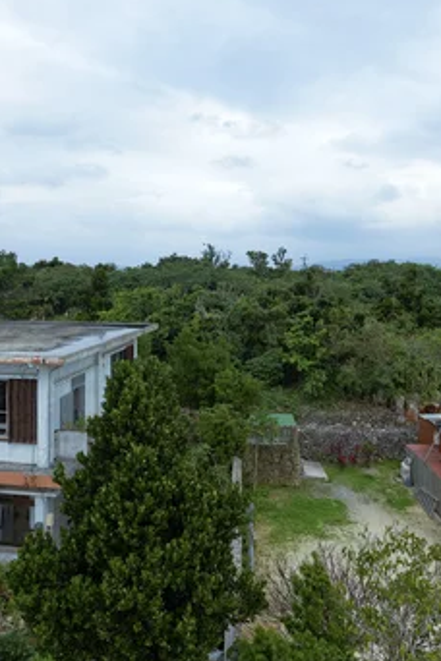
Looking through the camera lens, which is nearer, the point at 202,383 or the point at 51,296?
the point at 202,383

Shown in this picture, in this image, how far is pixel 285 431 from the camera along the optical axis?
54.6ft

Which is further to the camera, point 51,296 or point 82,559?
point 51,296

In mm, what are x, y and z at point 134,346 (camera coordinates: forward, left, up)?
(17320, 2431, -452)

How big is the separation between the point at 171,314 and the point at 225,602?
19132 mm

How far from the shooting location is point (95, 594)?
18.8 feet

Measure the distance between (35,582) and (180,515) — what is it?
1498 mm

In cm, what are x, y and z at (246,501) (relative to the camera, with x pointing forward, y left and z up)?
(658, -26, -176)

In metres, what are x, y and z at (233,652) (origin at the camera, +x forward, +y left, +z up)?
(6.51, -0.12, -3.22)

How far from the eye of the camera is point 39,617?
5927 mm

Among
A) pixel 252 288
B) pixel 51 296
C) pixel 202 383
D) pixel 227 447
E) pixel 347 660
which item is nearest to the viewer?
pixel 347 660

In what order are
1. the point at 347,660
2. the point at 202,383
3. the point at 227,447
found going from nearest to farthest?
the point at 347,660 < the point at 227,447 < the point at 202,383

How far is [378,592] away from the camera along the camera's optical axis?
6.16 m

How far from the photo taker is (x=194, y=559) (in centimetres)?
593

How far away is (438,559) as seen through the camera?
632 cm

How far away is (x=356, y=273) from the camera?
43520 mm

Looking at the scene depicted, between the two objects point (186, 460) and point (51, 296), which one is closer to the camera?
point (186, 460)

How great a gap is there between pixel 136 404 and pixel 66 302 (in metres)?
30.2

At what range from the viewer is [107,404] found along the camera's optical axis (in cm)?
658

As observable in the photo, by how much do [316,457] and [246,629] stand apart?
945cm

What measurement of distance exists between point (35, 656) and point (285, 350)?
1644 centimetres

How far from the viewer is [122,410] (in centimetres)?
628

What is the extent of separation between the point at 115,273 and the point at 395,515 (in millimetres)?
31704
